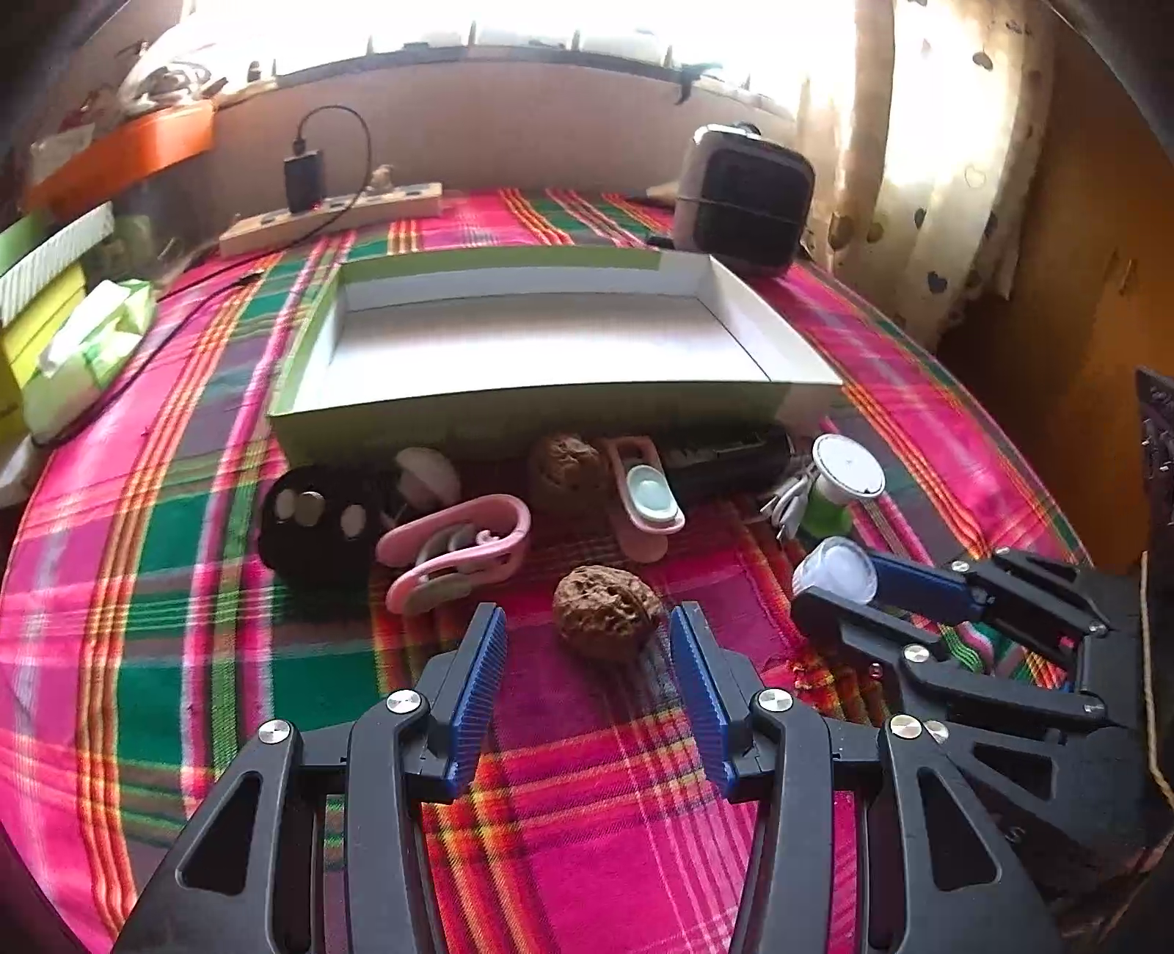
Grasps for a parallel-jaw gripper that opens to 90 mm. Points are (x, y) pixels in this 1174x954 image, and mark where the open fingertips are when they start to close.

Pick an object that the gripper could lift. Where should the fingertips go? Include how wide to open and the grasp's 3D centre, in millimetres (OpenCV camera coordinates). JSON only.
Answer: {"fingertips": [[586, 542], [621, 724]], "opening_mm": 60, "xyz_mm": [5, 37, 128]}

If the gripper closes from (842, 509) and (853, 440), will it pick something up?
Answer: No

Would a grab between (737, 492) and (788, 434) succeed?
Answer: No

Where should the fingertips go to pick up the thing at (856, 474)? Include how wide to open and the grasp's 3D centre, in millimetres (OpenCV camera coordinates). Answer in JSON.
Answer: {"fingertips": [[772, 462], [870, 543]], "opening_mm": 56, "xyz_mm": [99, 1, 172]}

